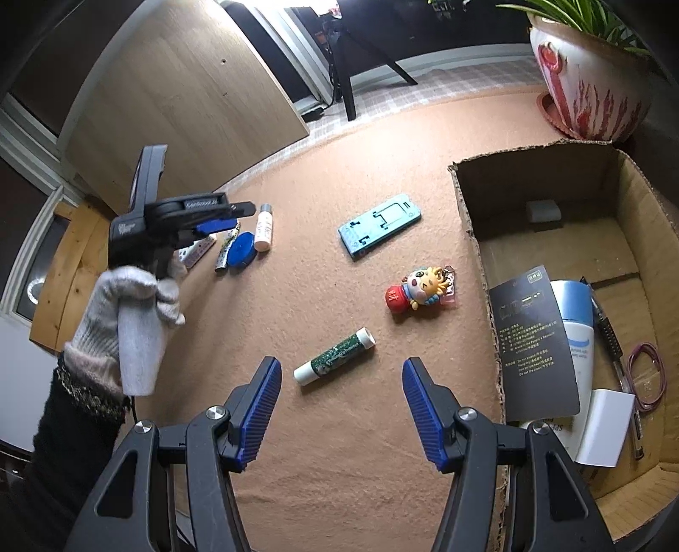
how far away is the point at (197, 342) from the camera in this shot
Answer: 30.9 centimeters
What's the additional depth of the point at (239, 179) compared with the point at (228, 410)?
Answer: 37.0 centimeters
The point at (512, 168) vs the point at (357, 124), which is nearer the lens?
Answer: The point at (512, 168)
how far away is the point at (241, 213) from the camera in this shot
Answer: 28.4 centimeters
What depth does the camera see the point at (187, 309) at?
Answer: 35.0 centimeters
How far from the point at (241, 213) is the point at (197, 342)?
Answer: 17.7 centimeters
